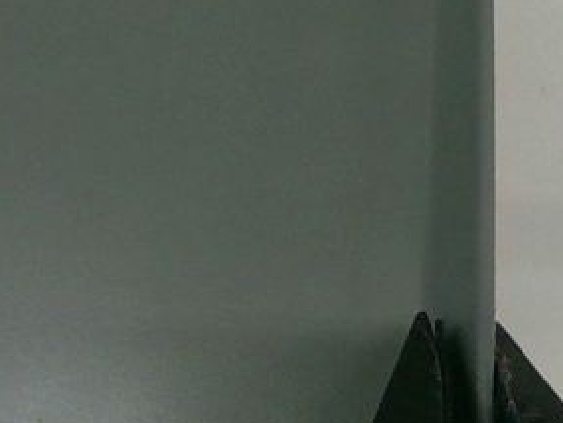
Prompt: Can you see whether the spot at column 360, row 232 or the spot at column 60, row 48 is farther from the camera?
Response: the spot at column 60, row 48

Prompt: How far into the scene is the spot at column 532, row 0, counting from the camera?
Response: 21.7 cm

Prompt: How much distance lies between the spot at column 123, row 194 and the spot at column 240, row 422, point to point?
Response: 3.9 cm

Prompt: Could you estimate how far the spot at column 299, row 12 is from the camera?
Response: 13.2 cm

Prompt: How far away does the spot at column 240, row 422 sit from the point where this was shot?
Response: 10.8 cm

Prompt: Measure the spot at column 360, row 232 to the spot at column 299, row 12, straight line.
Response: 4.1 cm

